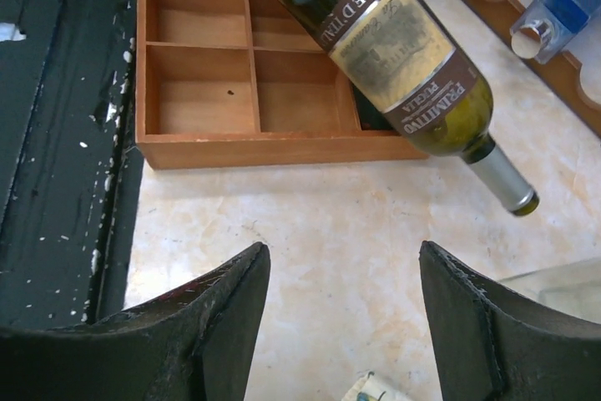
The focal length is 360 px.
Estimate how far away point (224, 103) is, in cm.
33.6
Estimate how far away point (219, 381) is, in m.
0.094
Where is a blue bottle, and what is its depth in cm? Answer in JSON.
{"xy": [553, 20], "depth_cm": 38.4}
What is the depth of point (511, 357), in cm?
6.8
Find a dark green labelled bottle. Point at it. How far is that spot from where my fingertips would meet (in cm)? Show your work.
Where the fingertips would meet: at (344, 253), depth: about 14.9 cm
Dark green labelled bottle: at (384, 38), depth: about 22.9 cm
Ahead = object depth - fingertip depth = 22.9 - 14.9 = 8.0 cm
Right of the fingertips: about 2.3 cm
Down from the fingertips: about -12.5 cm
Distance = sqrt(ahead^2 + right^2 + down^2) = sqrt(8.0^2 + 2.3^2 + (-12.5)^2) = 15.0 cm
